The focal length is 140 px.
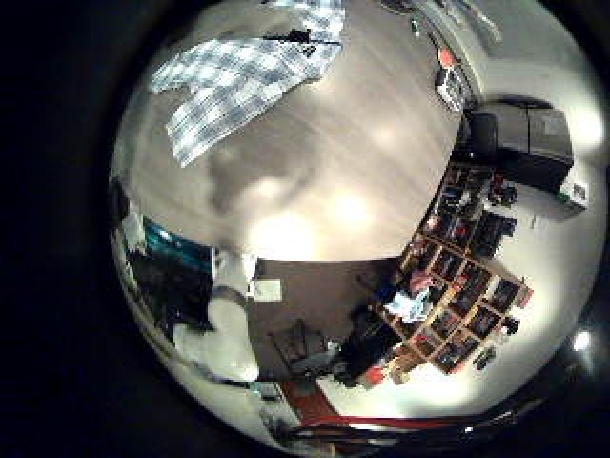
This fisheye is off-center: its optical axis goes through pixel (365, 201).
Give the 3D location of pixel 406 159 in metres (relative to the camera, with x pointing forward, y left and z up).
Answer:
(0.444, -0.133, 0.137)

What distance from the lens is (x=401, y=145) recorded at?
1.367 feet

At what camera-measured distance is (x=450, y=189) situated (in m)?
1.941

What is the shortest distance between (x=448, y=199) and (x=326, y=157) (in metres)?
2.103

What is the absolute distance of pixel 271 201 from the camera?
0.265 meters

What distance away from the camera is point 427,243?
6.503 feet

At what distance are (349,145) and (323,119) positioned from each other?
8.7 cm

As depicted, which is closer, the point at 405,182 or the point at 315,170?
the point at 315,170

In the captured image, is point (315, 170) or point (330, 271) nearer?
point (315, 170)

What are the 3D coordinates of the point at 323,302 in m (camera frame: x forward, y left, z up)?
(1.407, 0.497, -1.168)

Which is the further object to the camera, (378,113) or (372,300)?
(372,300)

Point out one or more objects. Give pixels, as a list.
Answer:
- dark box [515,134]

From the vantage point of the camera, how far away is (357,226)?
405mm

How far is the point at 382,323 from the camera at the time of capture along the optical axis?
5.209 feet

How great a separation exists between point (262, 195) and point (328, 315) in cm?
198.4

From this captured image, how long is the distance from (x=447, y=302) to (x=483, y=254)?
0.746 m

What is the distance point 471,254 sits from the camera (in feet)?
4.922

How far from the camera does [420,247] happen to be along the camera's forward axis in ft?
6.452
